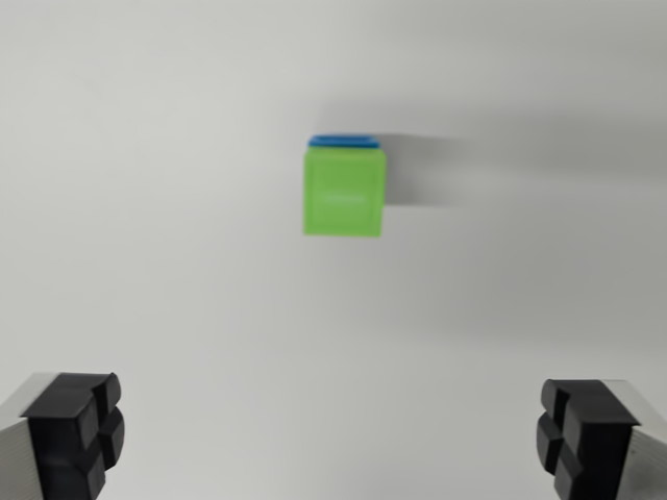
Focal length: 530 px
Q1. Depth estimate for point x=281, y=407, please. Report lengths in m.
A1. 0.520 m

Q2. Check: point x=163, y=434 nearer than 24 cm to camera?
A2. no

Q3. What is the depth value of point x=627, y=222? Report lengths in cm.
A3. 46.1 cm

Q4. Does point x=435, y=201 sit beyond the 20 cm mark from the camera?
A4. yes

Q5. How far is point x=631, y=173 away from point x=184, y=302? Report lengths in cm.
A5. 40.8 cm

